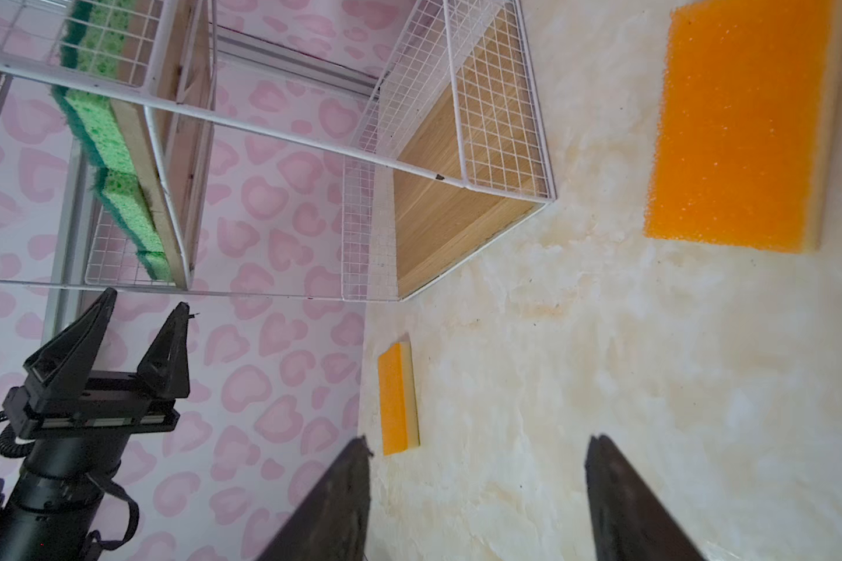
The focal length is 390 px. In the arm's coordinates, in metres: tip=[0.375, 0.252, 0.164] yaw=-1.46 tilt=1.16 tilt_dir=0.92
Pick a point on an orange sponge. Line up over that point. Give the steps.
Orange sponge: at (737, 184)
Going straight down, the gripper lands at: (771, 397)
Offset right in the picture: about 0.008 m, ignoring height (the point only appears left of the landing spot because of the viewpoint)
Offset up in the picture: about 0.087 m
Picture right, in the arm's axes = (cos(yaw), sin(yaw)) = (cos(-1.46), sin(-1.46)) = (0.111, -0.994)
Picture up, in the arm's axes = (-sin(yaw), cos(yaw)) = (0.994, 0.111)
Move = offset right * picture right + offset up * picture up = 0.008 * (0.111, -0.994) + 0.087 * (0.994, 0.111) = (0.087, 0.002) m
New position = tip + move = (0.375, 0.252) + (0.087, 0.002) = (0.462, 0.254) m
Distance to move = sqrt(0.087^2 + 0.002^2) = 0.087 m
Lined up before moving (within 0.02 m)? 0.087 >= 0.02, so no
